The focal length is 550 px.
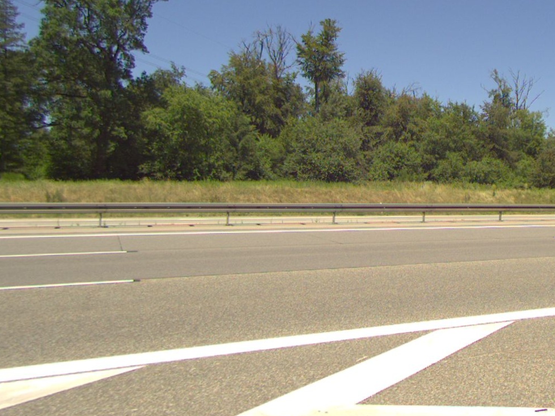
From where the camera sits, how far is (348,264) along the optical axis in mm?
9664

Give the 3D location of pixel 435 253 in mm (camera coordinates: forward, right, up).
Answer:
(10887, 3172, -900)

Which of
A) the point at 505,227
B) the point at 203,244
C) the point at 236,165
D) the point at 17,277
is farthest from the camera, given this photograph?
the point at 236,165

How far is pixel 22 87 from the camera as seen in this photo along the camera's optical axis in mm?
61491

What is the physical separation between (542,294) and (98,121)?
59.1 metres

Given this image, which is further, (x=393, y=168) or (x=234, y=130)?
(x=393, y=168)

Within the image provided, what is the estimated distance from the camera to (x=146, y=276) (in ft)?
29.0

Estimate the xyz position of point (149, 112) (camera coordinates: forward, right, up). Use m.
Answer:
(61.78, -13.17, 9.74)

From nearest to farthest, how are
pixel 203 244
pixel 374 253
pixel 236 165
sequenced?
1. pixel 374 253
2. pixel 203 244
3. pixel 236 165

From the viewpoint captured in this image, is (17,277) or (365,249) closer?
(17,277)

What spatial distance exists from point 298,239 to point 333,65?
6707 cm

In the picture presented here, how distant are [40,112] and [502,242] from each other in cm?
5791

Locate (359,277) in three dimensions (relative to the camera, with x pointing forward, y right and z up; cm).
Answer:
(838, 125, -101)

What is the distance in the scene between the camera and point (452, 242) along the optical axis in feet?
42.0

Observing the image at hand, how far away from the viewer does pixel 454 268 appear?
900cm

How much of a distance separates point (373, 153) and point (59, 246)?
218ft

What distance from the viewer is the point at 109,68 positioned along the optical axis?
62.7 metres

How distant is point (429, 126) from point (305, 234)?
6505 cm

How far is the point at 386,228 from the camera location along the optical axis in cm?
1668

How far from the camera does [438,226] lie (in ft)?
56.1

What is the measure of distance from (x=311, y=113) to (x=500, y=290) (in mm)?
68119

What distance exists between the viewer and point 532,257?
1018 cm
